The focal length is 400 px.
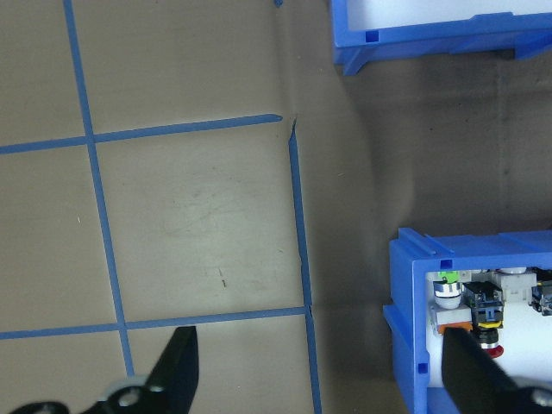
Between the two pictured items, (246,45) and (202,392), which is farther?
(202,392)

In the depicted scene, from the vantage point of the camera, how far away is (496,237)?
17.68 inches

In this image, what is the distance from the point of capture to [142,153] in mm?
476

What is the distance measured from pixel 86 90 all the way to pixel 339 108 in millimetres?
296

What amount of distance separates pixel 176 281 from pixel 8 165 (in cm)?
24.9

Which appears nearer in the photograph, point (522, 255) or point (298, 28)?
point (522, 255)

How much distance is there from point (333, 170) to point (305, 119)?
0.07 meters

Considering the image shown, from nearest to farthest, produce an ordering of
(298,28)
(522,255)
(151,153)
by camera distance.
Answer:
(522,255) → (298,28) → (151,153)

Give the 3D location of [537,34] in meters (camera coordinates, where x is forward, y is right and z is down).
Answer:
(0.362, 0.235, -0.158)

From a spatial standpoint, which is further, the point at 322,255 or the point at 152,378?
the point at 322,255

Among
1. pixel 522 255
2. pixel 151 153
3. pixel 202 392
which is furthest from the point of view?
pixel 202 392

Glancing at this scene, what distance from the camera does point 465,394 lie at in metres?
0.12

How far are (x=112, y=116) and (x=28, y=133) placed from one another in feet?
0.35

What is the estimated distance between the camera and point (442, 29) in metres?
0.32

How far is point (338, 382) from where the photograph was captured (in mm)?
511

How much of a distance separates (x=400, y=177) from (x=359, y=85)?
11.6cm

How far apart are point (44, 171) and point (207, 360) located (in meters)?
0.31

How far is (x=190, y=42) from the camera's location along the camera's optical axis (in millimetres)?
454

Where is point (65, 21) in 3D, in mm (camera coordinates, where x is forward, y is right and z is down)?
(457, -245, -213)

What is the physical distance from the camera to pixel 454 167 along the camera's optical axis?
0.46m

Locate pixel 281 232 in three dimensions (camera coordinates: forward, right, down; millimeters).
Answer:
(484, 2, 30)

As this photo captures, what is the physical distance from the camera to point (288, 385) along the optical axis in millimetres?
514

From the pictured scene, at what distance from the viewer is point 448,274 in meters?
0.42
